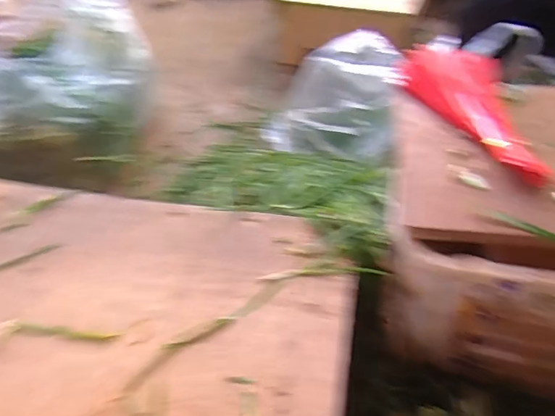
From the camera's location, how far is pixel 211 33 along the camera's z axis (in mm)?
2015

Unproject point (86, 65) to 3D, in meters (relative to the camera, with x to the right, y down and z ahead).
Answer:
(-0.482, -0.359, 1.155)

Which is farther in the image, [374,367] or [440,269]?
[374,367]

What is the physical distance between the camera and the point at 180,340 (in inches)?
23.22

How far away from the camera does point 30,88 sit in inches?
42.82

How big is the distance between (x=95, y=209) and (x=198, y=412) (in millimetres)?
408

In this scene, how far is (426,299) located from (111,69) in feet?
3.245

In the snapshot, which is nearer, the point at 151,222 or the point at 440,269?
the point at 440,269

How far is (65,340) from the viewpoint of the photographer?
596mm

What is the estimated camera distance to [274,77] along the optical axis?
5.656 feet

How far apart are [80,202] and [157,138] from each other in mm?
642

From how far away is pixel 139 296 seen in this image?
2.129 feet

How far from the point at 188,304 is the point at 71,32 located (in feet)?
2.849

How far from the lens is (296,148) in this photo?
4.013 feet

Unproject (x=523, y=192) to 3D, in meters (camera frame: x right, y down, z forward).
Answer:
(0.333, -0.021, 0.620)

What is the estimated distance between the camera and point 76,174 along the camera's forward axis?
1.131 meters

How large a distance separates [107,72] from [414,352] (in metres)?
0.999

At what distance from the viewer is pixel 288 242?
71.1 centimetres

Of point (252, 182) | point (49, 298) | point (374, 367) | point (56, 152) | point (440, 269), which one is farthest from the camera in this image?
point (56, 152)

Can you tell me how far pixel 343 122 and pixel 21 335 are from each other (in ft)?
2.709

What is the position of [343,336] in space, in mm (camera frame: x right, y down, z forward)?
(86, 166, 592)

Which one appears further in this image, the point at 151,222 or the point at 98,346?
the point at 151,222

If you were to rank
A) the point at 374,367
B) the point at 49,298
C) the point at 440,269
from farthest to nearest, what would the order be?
1. the point at 374,367
2. the point at 49,298
3. the point at 440,269
